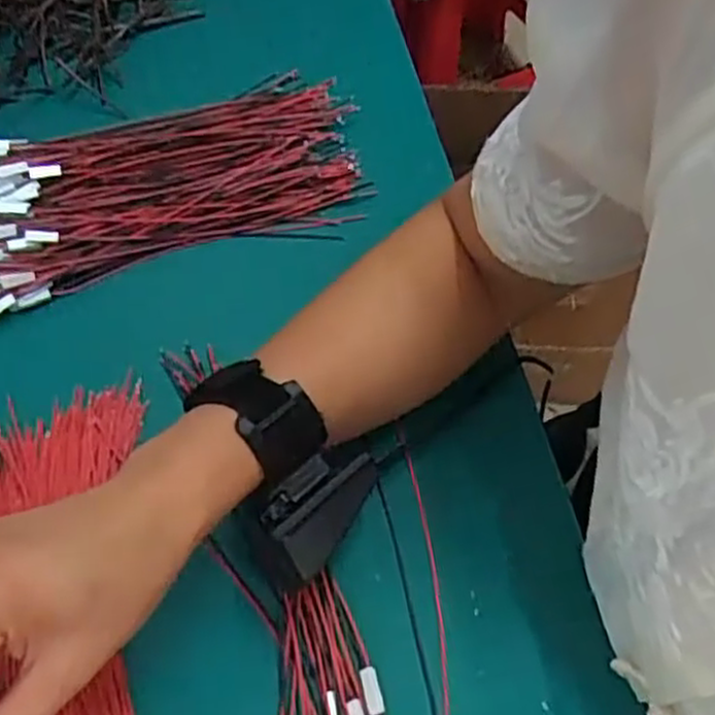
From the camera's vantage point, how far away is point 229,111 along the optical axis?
1.790ft

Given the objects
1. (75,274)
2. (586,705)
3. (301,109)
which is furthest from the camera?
(301,109)

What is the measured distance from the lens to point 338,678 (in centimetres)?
36.6

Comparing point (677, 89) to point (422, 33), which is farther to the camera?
point (422, 33)

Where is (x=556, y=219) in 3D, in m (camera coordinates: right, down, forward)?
(0.080, -0.056, 0.321)

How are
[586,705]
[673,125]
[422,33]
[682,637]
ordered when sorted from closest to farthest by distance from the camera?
[673,125] → [682,637] → [586,705] → [422,33]

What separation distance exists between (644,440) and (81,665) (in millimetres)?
216

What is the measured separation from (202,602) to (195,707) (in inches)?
1.80

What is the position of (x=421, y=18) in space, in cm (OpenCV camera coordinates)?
(10.1, -53.1, 122.2)

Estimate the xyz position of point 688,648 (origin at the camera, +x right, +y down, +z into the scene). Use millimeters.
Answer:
(114, 100, 281)

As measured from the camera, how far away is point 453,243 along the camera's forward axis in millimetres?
393

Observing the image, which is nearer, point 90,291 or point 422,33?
point 90,291

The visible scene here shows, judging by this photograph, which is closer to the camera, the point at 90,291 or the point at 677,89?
the point at 677,89

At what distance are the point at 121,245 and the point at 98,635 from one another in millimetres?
272

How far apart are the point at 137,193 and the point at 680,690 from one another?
1.331ft

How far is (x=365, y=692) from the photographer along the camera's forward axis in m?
0.363

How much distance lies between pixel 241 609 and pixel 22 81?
425 mm

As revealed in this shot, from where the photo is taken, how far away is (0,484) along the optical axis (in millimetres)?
412

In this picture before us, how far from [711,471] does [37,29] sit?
0.555 meters

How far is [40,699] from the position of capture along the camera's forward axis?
0.275 meters

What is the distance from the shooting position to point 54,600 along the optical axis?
0.270 meters

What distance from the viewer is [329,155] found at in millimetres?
532

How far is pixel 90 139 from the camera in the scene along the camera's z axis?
0.523 metres
